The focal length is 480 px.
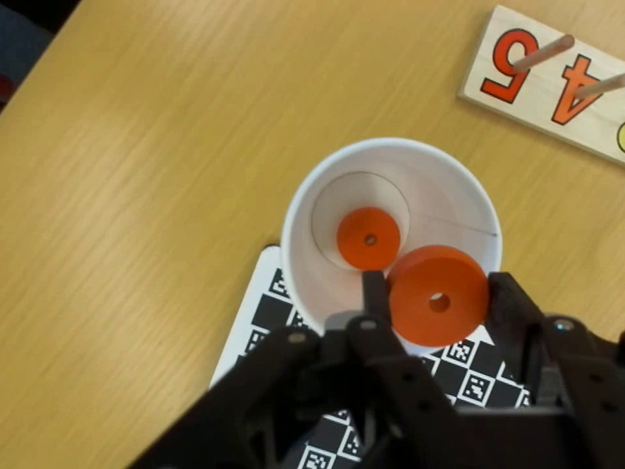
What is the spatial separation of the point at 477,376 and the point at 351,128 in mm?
176

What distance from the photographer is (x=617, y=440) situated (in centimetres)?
7.4

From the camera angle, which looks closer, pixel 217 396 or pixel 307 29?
pixel 217 396

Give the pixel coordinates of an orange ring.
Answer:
[415, 313]

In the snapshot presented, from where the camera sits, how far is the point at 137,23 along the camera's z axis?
0.275 m

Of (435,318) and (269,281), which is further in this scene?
(269,281)

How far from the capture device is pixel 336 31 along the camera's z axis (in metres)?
0.277

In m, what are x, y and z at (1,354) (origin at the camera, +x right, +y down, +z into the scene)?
(-0.185, 0.072, 0.302)

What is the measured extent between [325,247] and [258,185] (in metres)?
0.054

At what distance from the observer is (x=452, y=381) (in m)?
0.299

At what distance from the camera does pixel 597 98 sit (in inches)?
10.77

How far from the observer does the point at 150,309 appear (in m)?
0.299

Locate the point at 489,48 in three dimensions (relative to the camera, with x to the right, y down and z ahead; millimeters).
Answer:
(102, -107, 268)

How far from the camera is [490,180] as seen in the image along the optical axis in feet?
0.956

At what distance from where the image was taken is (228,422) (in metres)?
0.091

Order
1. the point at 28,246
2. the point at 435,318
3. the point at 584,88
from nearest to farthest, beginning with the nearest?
the point at 435,318 < the point at 584,88 < the point at 28,246

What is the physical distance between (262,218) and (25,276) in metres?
0.142

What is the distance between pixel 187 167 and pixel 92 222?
0.209 feet
